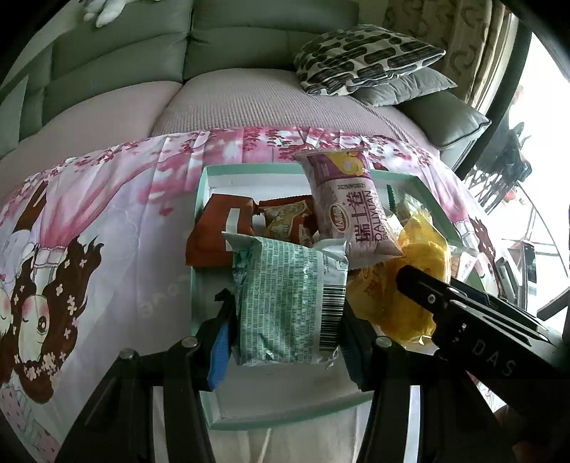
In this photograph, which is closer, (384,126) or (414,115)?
(384,126)

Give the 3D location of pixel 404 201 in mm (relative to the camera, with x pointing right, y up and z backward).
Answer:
(142, 51, -227)

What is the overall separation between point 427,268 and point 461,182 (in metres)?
0.42

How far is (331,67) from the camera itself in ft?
1.35

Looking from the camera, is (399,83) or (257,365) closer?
(257,365)

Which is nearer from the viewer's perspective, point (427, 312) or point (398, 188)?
point (427, 312)

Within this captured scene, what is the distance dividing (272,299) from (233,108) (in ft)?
1.34

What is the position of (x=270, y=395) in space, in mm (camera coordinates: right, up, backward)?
(-9, -106, -128)

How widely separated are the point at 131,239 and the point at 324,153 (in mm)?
194

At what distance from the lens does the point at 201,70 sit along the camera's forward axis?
1.982 ft

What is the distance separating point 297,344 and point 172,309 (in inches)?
4.47

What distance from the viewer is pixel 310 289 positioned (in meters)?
0.10

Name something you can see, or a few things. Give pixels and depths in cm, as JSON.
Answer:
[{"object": "mint-rimmed tray", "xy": [200, 199], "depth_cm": 18.9}, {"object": "green packet", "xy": [285, 303], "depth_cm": 9.5}]

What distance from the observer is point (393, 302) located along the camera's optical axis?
5.29 inches

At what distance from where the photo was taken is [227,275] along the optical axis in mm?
172

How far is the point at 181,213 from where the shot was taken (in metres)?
0.20

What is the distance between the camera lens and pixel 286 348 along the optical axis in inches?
3.53

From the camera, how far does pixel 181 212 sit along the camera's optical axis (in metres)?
0.21
